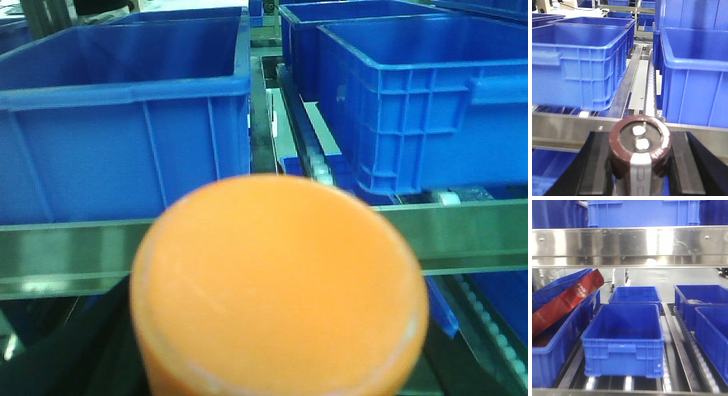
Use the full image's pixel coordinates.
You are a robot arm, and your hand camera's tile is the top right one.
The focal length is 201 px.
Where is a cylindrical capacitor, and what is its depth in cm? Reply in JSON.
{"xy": [639, 140], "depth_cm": 9.2}
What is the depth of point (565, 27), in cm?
80.0
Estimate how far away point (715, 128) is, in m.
0.439
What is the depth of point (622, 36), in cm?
62.8
